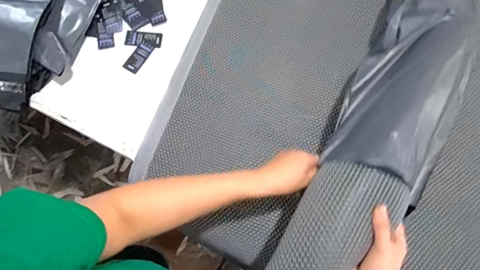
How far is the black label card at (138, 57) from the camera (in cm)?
71.5
